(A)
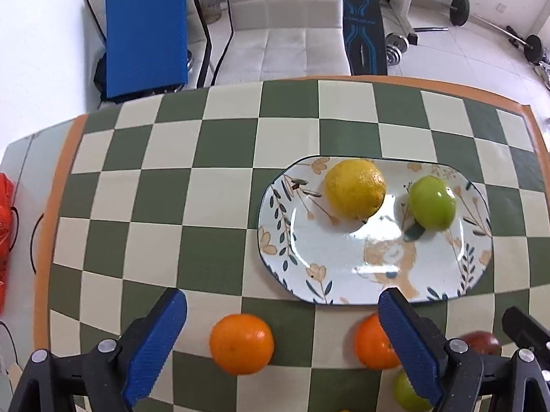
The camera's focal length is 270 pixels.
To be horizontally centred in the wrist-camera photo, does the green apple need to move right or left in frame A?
Left
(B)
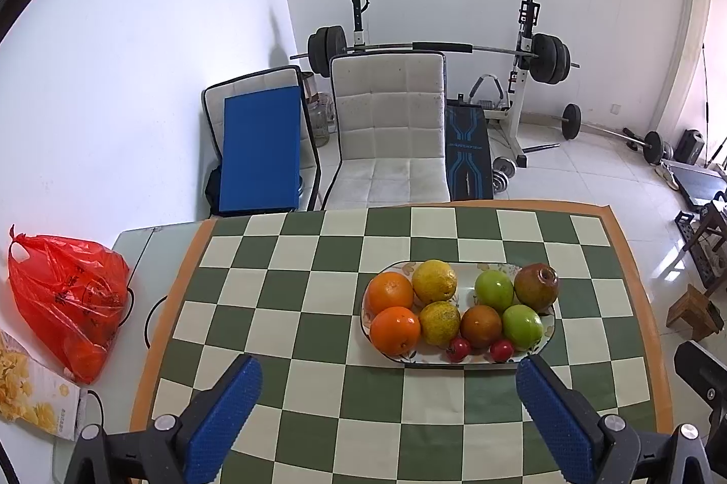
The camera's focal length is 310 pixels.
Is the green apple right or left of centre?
Right
